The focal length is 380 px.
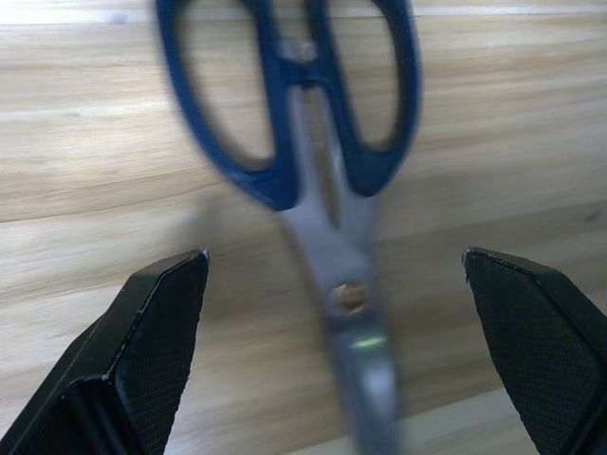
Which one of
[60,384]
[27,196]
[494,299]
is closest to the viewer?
[60,384]

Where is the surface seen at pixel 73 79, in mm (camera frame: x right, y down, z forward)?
(-73, -48, 118)

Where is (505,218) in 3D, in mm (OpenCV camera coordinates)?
(83, -4, 152)

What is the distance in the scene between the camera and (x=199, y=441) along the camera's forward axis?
0.375 ft

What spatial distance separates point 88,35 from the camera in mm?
120

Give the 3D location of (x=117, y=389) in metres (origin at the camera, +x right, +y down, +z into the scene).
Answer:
(-0.029, 0.025, 0.058)

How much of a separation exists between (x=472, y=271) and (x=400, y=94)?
0.252 feet

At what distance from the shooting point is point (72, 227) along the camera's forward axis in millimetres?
116

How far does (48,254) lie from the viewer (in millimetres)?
114

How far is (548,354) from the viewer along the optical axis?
6.9 cm

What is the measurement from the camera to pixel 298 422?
12.3 cm

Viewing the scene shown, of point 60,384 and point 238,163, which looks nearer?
point 60,384

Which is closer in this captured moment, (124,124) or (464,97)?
(124,124)

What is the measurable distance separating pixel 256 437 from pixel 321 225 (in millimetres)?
72

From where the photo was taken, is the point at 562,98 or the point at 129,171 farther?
the point at 562,98

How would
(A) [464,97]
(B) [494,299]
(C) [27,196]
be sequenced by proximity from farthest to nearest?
(A) [464,97] → (C) [27,196] → (B) [494,299]

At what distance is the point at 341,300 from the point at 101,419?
83 mm

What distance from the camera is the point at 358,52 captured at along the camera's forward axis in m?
0.14

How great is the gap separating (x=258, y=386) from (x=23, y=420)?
2.94 inches

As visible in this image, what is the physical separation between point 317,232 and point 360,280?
2.3cm

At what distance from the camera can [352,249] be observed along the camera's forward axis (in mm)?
130

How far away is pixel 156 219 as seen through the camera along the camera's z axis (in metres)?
0.12

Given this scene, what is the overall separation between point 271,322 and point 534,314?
7.6cm
